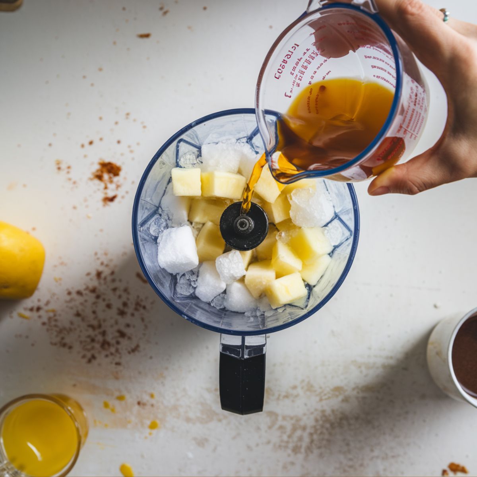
* **width across the blender at [225, 320]:** 16 cm
* **the ice cube at [311, 206] est. width:** 3 cm
* **longest side of the pineapple chunk at [222, 184]:** 3 cm
* **the blue rim of blender jar at [190, 317] real width:** 16 cm
